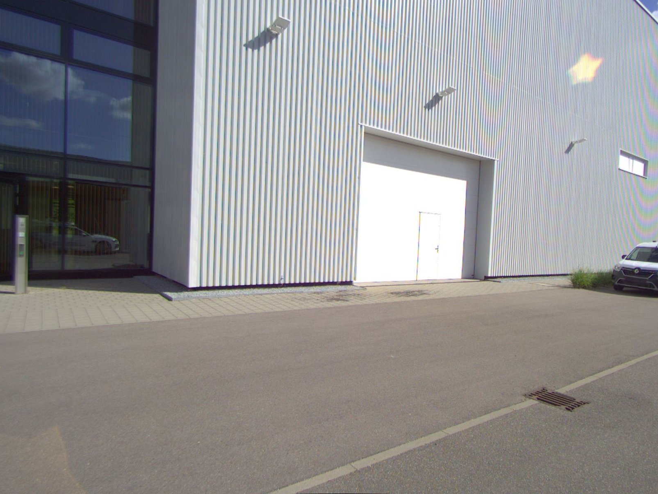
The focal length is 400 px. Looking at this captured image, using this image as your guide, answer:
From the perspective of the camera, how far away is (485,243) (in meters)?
15.2

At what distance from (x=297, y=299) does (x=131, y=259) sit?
861 centimetres

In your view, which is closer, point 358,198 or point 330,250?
point 330,250

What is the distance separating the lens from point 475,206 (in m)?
15.6

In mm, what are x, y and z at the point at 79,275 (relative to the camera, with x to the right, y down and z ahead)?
(-6646, 719, 11071)

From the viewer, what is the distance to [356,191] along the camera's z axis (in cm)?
1143

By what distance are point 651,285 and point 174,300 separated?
14481 millimetres

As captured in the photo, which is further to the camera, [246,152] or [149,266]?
[149,266]

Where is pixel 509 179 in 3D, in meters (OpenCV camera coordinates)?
(7.12, -2.56, 15.76)

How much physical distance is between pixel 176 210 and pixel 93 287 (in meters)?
2.37

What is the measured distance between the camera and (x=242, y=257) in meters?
9.59

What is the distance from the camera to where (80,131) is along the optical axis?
35.6 ft

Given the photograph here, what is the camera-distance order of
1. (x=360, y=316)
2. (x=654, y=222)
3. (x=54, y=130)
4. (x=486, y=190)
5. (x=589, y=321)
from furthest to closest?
(x=654, y=222), (x=486, y=190), (x=54, y=130), (x=589, y=321), (x=360, y=316)

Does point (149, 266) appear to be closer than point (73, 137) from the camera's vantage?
No

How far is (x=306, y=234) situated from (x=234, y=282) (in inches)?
87.3

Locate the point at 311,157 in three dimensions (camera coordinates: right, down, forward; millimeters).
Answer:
(-440, -2212, 10501)

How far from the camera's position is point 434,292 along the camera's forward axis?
10754 millimetres

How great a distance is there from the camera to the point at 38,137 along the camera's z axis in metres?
10.4

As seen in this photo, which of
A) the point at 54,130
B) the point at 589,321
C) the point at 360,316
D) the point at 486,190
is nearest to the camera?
the point at 360,316

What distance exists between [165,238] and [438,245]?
29.7 feet

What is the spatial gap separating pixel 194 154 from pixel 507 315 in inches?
291

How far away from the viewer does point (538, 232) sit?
1722 centimetres

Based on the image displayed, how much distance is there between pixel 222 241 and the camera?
9284mm
